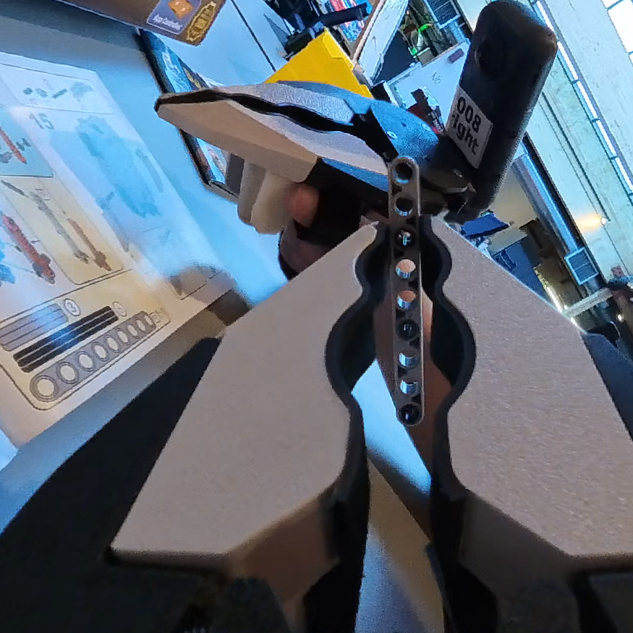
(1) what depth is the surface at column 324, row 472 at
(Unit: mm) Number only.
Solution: 75
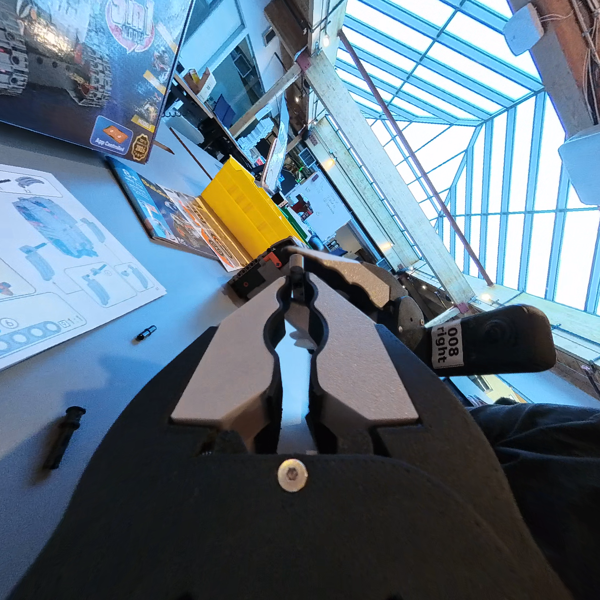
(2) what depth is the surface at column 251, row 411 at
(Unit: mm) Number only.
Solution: 68
